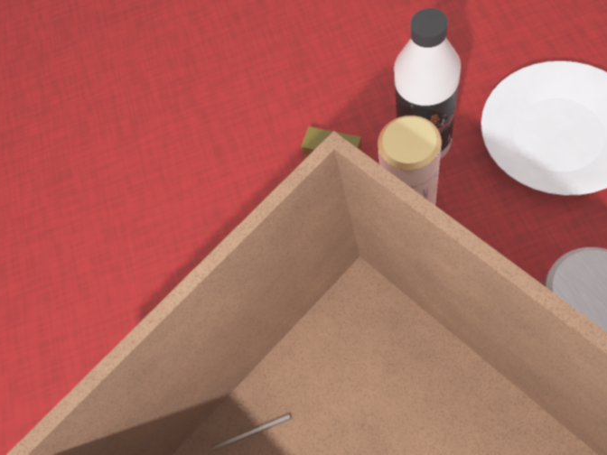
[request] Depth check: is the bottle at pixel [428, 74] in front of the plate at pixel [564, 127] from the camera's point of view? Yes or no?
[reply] yes
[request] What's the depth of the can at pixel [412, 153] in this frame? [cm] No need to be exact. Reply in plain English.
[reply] Looks like 47 centimetres.
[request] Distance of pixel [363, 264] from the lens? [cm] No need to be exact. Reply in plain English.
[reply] About 58 centimetres.
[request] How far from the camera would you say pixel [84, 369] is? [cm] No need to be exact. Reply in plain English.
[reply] It's about 59 centimetres away.
